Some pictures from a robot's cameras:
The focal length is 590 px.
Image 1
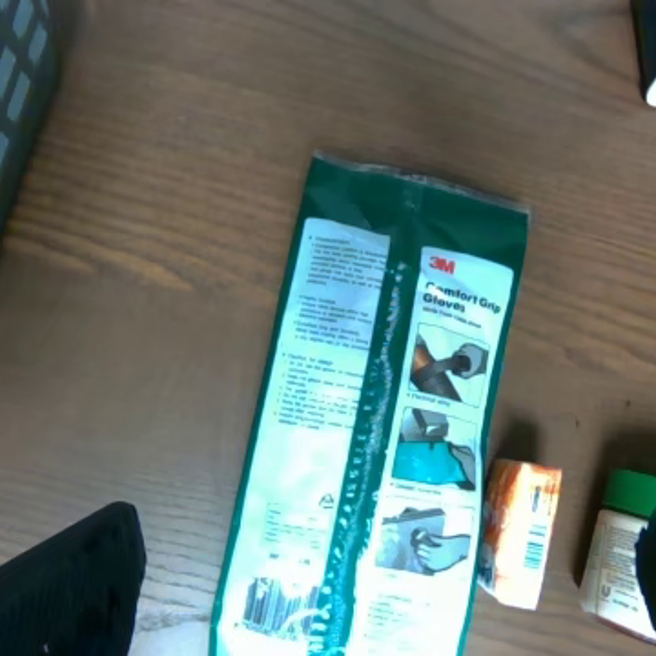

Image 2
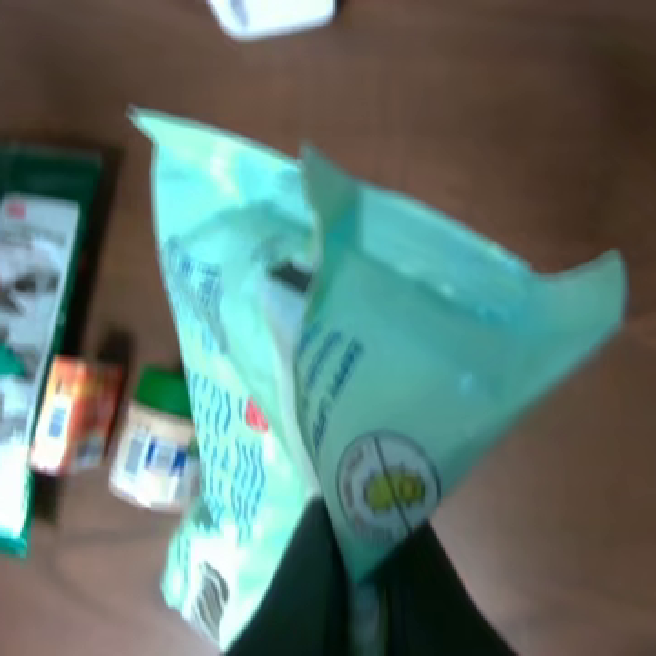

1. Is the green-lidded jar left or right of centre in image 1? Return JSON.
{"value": "right"}
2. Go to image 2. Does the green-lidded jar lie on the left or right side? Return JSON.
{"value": "left"}
